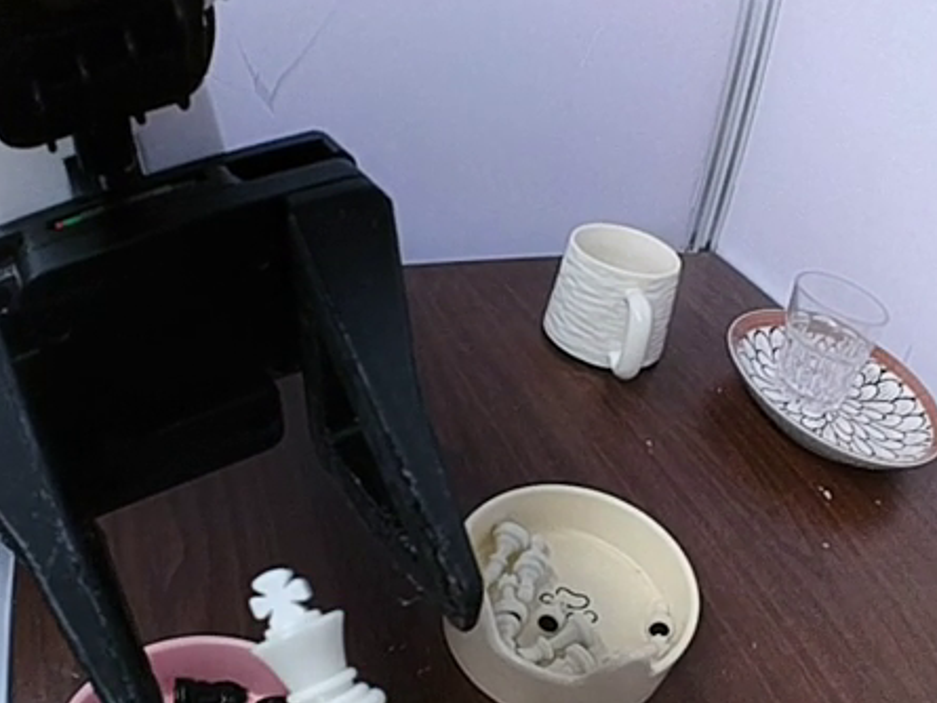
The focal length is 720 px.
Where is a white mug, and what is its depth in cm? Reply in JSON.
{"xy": [609, 308], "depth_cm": 50.9}
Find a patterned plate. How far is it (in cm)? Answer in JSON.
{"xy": [885, 428], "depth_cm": 50.2}
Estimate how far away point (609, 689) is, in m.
0.288
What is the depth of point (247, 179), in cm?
14.0
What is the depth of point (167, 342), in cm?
13.7
